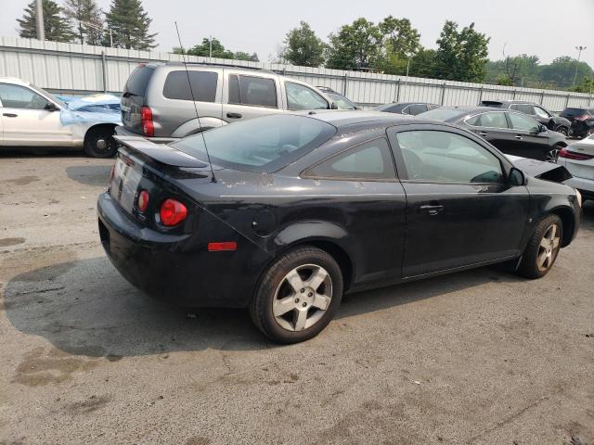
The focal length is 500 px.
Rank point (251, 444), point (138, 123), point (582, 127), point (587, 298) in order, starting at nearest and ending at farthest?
1. point (251, 444)
2. point (587, 298)
3. point (138, 123)
4. point (582, 127)

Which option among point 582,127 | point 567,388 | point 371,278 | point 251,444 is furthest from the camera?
point 582,127

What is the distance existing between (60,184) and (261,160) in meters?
5.51

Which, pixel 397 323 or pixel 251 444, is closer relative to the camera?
pixel 251 444

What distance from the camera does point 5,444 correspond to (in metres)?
2.36

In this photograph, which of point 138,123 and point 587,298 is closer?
point 587,298

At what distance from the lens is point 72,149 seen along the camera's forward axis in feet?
36.0

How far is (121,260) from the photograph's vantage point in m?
3.29

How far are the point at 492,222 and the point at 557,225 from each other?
46.0 inches

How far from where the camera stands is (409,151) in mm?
3967

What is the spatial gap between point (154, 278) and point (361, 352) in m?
1.46

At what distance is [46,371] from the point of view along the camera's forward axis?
9.66 feet

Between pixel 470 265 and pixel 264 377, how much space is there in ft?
7.30

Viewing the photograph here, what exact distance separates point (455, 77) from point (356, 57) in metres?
16.7

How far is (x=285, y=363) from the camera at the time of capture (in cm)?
321

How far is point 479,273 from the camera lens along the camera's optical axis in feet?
16.8

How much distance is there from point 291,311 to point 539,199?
9.18 feet

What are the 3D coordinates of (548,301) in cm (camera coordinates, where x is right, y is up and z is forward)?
(227, -71, 454)

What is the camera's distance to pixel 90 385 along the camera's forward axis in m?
2.85

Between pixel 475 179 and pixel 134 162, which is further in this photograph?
pixel 475 179

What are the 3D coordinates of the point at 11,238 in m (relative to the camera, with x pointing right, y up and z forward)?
(-2.91, -0.17, 5.15)

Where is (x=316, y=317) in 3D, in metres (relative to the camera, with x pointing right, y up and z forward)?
(0.14, -0.66, 3.50)

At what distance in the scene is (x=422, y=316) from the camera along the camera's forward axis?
13.3 ft
